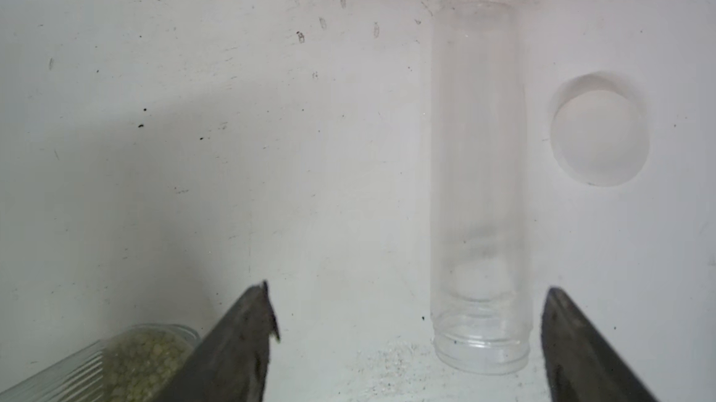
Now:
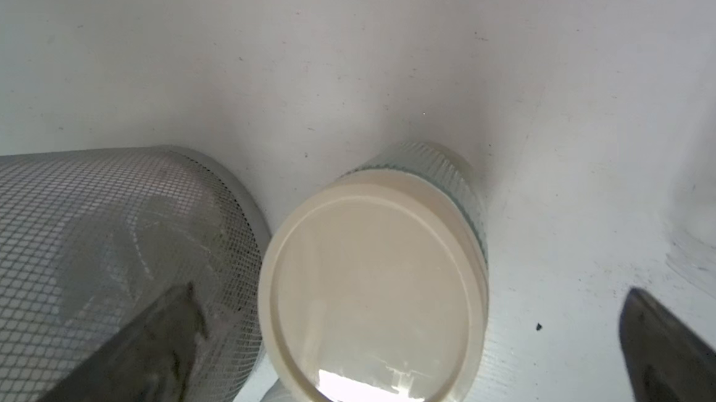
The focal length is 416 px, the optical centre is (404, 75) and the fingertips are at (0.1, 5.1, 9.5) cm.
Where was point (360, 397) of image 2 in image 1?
out of view
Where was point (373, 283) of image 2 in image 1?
out of view
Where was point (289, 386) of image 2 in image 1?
out of view
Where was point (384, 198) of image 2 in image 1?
out of view
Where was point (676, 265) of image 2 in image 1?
[433, 336]
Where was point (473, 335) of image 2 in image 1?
out of view
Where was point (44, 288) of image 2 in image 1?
out of view
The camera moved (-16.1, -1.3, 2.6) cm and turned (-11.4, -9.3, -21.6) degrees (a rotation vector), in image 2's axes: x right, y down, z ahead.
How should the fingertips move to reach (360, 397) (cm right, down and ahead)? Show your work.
Same point in image 1: out of view, so can't triangulate
Estimated depth ~ 14.0 cm
Right of the camera ~ -1.5 cm
Down from the camera ~ 10.2 cm
Offset = (right, down, depth) - fingertips = (-1.5, 10.2, 14.0) - (0.1, 5.1, 9.5) = (-1.6, 5.1, 4.5) cm
Would the fingertips close on that exact spot? no
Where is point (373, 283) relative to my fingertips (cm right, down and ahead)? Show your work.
Same point in image 1: out of view, so can't triangulate
Estimated depth ~ 13.9 cm
Right of the camera ~ -1.0 cm
Down from the camera ~ 6.5 cm
Offset = (right, down, depth) - fingertips = (-1.0, 6.5, 13.9) - (0.1, 5.1, 9.5) = (-1.1, 1.4, 4.4) cm
Would the fingertips close on that exact spot? no
